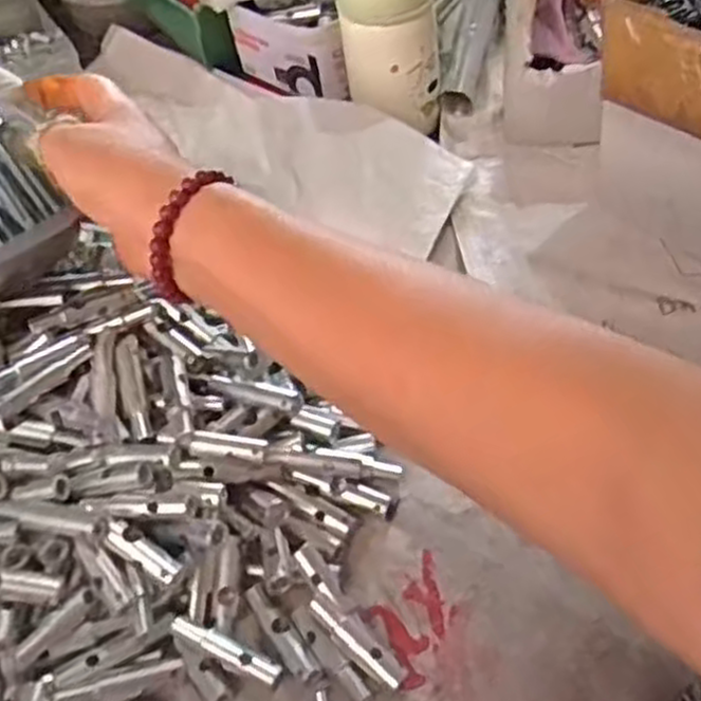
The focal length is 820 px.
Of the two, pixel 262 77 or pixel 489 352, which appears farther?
pixel 262 77

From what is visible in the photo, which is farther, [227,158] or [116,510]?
[227,158]

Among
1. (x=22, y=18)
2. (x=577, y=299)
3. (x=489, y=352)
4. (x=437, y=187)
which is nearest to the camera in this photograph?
(x=489, y=352)

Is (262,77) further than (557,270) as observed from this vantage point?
Yes

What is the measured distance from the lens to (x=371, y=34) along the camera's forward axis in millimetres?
555

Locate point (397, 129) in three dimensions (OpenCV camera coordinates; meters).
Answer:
(0.033, -0.158, 0.574)

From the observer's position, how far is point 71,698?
1.163 feet

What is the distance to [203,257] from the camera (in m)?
0.363

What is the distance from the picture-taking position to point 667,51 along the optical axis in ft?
1.336

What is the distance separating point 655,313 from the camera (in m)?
0.466

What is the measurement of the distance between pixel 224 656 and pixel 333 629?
0.047 metres

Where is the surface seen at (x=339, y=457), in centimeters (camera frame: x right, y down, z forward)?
(-0.4, 5.2, 41.2)

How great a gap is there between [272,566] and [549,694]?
132mm

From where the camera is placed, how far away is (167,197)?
0.366 m

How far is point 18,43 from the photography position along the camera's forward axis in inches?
29.81

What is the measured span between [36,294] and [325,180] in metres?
0.201

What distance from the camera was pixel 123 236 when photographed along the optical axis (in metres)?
0.391

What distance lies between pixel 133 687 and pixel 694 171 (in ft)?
1.324

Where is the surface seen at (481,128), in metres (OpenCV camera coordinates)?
(0.100, -0.170, 0.609)

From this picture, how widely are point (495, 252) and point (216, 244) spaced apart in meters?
0.227

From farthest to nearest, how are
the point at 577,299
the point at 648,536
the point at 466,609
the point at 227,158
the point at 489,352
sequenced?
1. the point at 227,158
2. the point at 577,299
3. the point at 466,609
4. the point at 489,352
5. the point at 648,536

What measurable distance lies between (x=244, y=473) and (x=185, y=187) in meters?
0.137

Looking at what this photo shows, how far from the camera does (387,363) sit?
0.309 m
